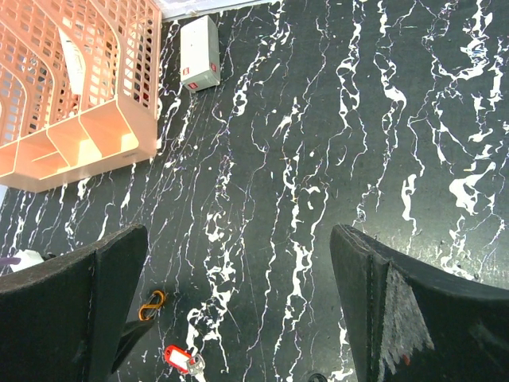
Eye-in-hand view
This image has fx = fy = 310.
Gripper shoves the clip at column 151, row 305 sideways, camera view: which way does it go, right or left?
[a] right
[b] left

b

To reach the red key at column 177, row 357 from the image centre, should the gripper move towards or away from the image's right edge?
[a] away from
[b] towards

a

